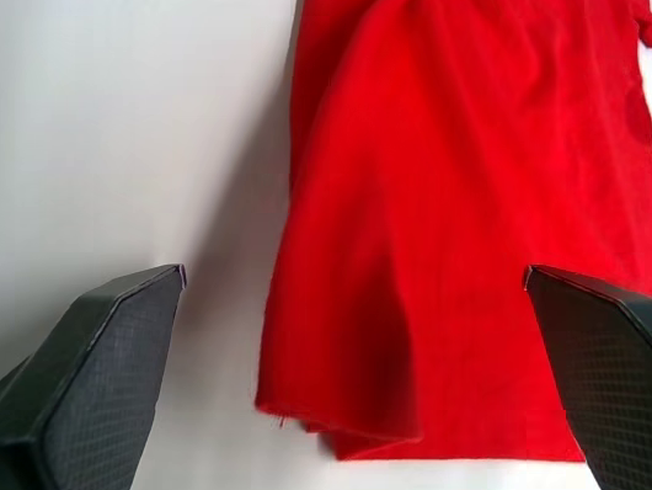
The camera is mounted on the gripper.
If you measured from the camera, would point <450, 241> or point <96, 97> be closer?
Point <96, 97>.

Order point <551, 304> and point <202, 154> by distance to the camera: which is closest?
The nearer one is point <551, 304>.

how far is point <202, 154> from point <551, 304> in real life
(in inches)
Somewhere around 3.4 inches.

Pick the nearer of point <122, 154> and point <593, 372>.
Point <593, 372> is nearer.

